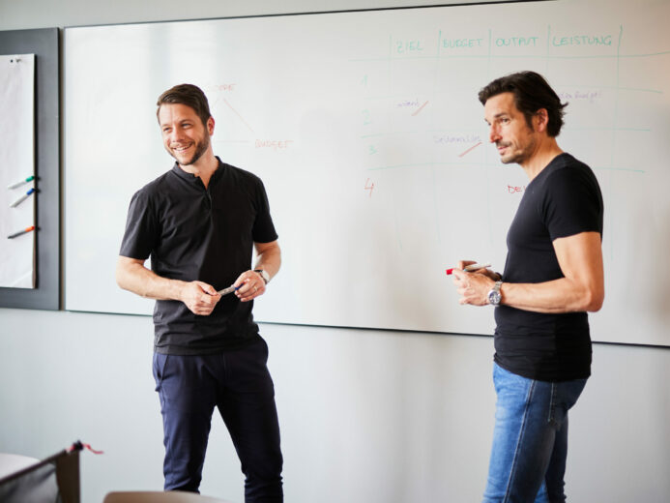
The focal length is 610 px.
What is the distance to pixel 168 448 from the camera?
1.92 metres

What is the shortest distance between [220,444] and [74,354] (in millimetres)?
797

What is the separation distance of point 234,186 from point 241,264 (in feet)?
0.89

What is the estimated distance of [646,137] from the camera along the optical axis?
2.19 m

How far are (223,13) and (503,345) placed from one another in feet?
5.69

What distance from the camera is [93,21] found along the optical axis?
2635 mm

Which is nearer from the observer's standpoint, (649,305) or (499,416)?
(499,416)

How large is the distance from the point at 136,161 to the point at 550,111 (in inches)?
66.9

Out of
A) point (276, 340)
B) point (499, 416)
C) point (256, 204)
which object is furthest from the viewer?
point (276, 340)

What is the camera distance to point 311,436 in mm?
2514

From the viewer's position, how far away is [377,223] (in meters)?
2.40

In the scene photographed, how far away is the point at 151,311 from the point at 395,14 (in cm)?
157

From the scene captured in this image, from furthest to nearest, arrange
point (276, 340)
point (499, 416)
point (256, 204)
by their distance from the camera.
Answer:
1. point (276, 340)
2. point (256, 204)
3. point (499, 416)

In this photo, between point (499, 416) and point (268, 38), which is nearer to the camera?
point (499, 416)

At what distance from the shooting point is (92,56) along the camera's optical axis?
261 centimetres

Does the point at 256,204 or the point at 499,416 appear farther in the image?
the point at 256,204

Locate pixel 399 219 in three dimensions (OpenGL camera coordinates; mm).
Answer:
(250, 126, -2374)

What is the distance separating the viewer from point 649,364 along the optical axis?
225 cm

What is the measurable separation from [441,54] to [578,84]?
0.50 meters

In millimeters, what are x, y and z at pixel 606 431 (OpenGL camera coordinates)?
(1003, -667, -2295)

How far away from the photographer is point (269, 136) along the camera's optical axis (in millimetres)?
2465

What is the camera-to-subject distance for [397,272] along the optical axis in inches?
94.1

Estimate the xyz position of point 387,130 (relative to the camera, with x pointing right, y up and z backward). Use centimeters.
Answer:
(20, 47, -236)
